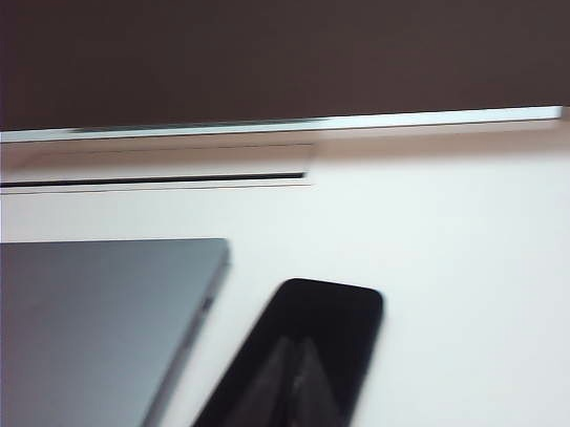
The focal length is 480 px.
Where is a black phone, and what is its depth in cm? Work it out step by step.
Pixel: (320, 337)
Opposite edges: (242, 346), (361, 380)
Size in the image = sqrt((361 - 242)^2 + (380 - 346)^2) = 124 px
Physical size ≈ 7.9 cm
Depth = focal length * physical size / size in the image = 480 * 7.9 / 124 = 30.6 cm
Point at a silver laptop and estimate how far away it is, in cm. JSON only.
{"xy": [103, 317], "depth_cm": 32.2}
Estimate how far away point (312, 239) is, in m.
0.42
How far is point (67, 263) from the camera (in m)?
0.38
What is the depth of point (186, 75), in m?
0.61
